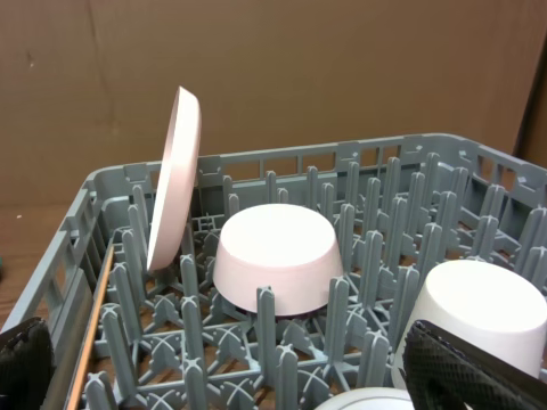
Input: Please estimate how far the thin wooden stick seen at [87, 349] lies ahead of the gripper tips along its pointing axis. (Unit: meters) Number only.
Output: 0.154
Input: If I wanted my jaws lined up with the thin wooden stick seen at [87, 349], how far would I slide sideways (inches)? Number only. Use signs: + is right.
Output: -4.6
